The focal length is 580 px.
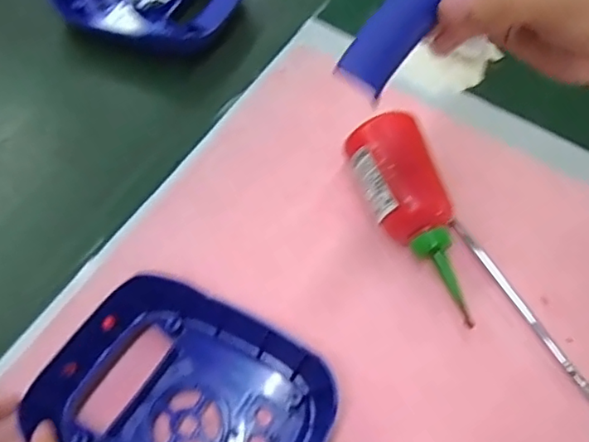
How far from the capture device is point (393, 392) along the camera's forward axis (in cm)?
45.9

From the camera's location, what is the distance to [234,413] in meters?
0.406

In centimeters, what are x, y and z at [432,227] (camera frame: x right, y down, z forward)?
(10.4, 0.5, 44.9)

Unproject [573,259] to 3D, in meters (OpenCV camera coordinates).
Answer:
(0.225, 0.031, 0.483)

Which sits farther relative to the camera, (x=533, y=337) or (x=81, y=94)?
(x=81, y=94)

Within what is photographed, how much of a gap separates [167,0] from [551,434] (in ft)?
1.713

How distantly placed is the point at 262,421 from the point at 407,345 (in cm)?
13.2

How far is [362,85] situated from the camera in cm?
27.8

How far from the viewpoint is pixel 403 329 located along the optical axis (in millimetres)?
468

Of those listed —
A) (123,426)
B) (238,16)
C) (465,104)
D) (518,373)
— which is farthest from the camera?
(238,16)

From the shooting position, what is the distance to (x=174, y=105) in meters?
0.570

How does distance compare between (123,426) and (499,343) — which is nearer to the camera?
(123,426)

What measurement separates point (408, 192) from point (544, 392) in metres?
0.172

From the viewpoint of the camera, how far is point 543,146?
0.532m

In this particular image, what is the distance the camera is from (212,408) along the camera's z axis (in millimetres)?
405

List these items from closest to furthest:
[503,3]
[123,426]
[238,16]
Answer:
[503,3] < [123,426] < [238,16]

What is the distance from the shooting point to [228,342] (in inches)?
17.01

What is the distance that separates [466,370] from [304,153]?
8.47 inches

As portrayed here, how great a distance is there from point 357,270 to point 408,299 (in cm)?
4.6

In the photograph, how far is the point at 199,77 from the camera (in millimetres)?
588

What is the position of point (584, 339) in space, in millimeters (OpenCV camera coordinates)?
(217, 88, 452)

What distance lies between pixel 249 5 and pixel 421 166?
0.296 m

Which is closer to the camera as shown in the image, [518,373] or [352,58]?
[352,58]
